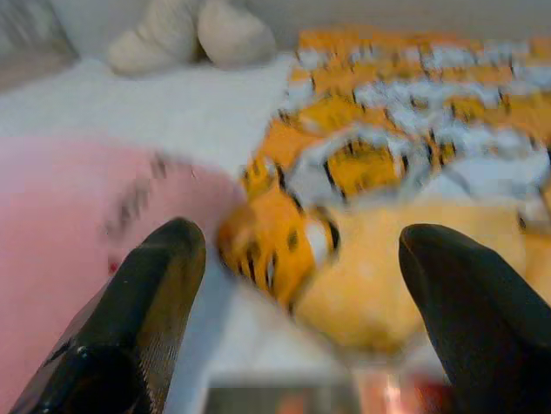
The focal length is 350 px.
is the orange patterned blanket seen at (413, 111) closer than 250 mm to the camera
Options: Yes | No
No
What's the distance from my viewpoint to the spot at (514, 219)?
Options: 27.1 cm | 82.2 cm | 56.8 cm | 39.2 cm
27.1 cm
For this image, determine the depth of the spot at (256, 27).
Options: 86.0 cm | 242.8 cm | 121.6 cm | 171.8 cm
86.0 cm
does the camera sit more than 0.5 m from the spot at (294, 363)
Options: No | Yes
No
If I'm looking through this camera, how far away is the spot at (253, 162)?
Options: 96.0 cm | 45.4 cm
45.4 cm
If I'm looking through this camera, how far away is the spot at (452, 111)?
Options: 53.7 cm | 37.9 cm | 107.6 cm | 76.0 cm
53.7 cm
